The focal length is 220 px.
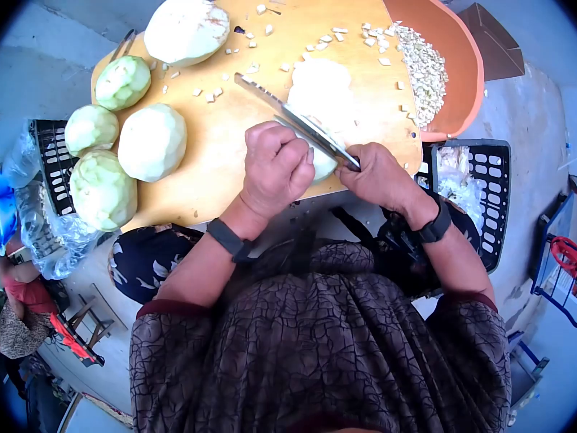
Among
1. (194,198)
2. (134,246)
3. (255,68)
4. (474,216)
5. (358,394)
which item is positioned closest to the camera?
(358,394)

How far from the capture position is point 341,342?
0.179 meters

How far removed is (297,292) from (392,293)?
0.127m

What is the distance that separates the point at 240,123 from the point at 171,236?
203mm

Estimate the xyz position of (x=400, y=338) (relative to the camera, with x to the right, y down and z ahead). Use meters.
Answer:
(0.110, 0.120, 0.174)

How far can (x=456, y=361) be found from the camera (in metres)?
0.144

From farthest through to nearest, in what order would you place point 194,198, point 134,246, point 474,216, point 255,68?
point 474,216, point 194,198, point 255,68, point 134,246

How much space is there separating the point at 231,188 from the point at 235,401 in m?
0.295

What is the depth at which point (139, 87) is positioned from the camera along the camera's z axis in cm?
23.2

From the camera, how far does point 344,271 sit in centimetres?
34.7

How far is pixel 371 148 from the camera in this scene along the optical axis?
0.244 m

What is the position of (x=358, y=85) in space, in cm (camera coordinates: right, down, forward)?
(11.3, -21.4, 30.3)

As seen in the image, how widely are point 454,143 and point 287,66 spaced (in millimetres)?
411

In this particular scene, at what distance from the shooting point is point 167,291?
244 mm

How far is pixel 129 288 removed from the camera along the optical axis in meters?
0.233

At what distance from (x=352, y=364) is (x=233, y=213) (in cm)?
22.2

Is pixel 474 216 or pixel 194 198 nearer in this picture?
pixel 194 198

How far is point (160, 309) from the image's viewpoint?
199 mm

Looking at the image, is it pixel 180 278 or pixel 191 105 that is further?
pixel 191 105

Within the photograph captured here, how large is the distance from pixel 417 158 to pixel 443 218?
17.9 cm

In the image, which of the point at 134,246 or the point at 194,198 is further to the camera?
the point at 194,198

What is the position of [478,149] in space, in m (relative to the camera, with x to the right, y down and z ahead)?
(0.654, -0.238, 0.530)

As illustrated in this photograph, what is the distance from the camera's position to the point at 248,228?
277 mm
